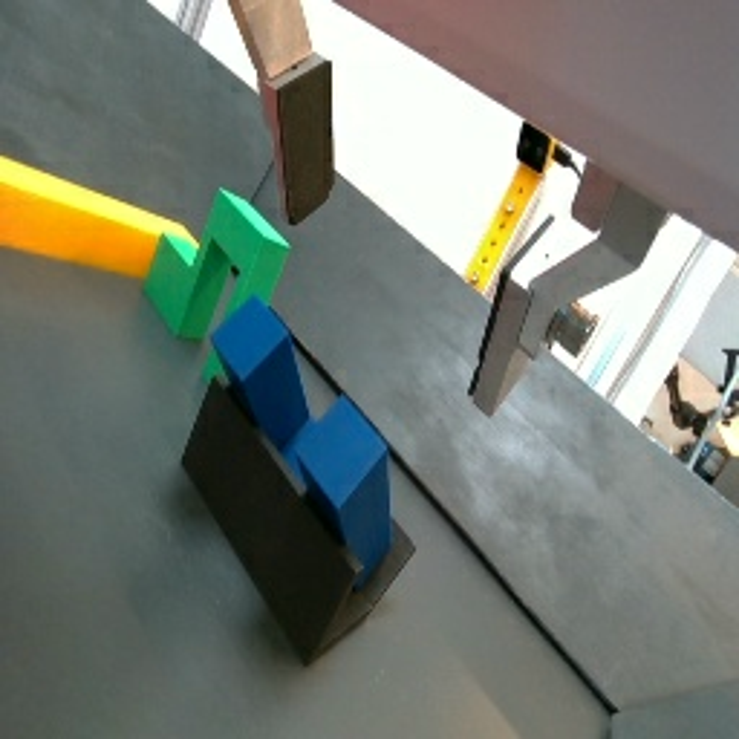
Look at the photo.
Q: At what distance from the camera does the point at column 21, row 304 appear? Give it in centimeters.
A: Roughly 28.8 cm from the viewpoint.
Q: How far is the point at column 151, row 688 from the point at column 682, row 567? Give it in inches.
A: Close to 17.0 in.
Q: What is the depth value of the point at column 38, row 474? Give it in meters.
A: It's 0.207 m away.
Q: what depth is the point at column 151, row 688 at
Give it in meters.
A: Looks like 0.171 m.
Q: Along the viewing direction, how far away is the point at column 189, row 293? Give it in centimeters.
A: Maybe 36.9 cm.
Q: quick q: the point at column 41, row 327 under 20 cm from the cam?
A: no
